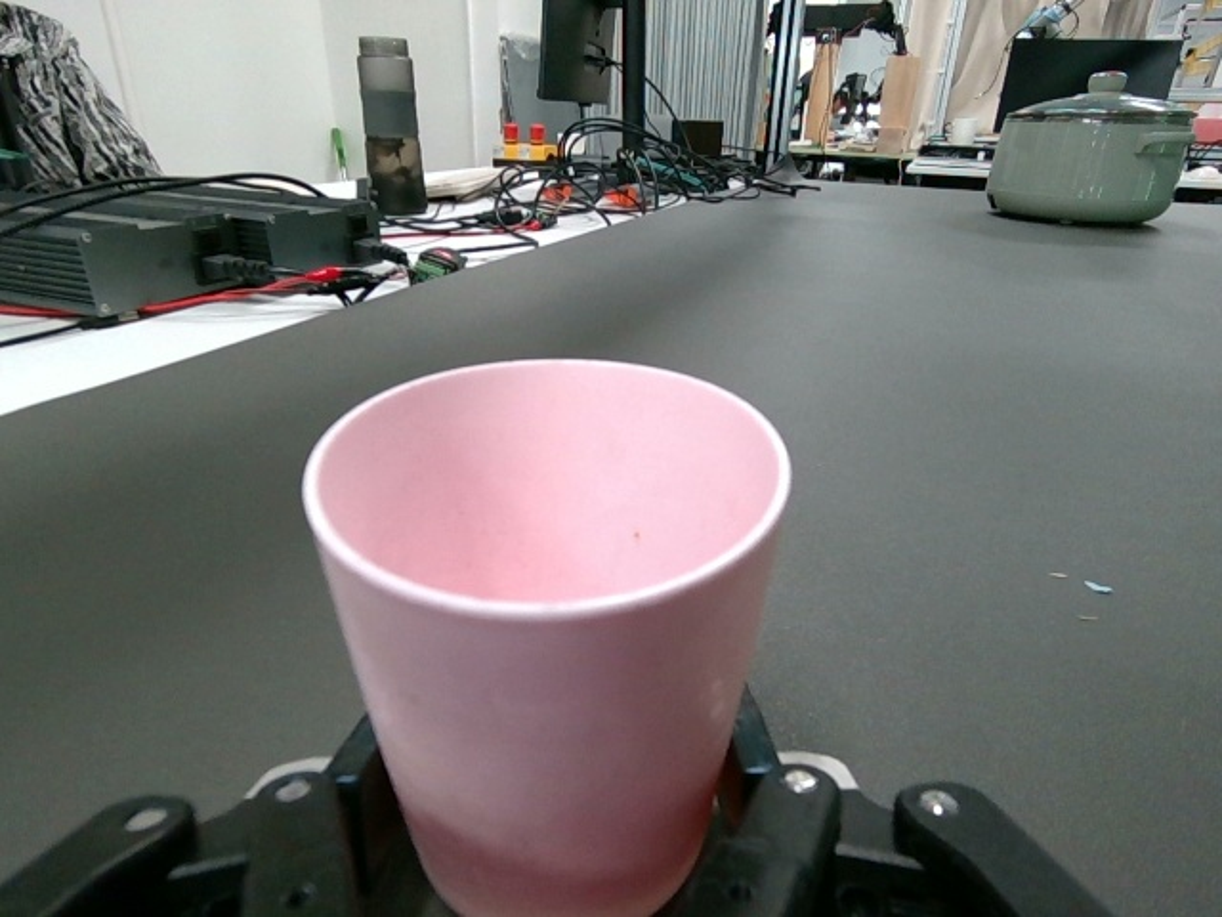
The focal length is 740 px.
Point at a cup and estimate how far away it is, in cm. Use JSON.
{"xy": [545, 533], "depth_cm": 14.0}
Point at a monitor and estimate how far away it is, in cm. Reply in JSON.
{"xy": [1045, 71], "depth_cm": 259.7}
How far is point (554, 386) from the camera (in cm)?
13.1
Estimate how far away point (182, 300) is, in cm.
52.3
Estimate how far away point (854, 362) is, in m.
0.42
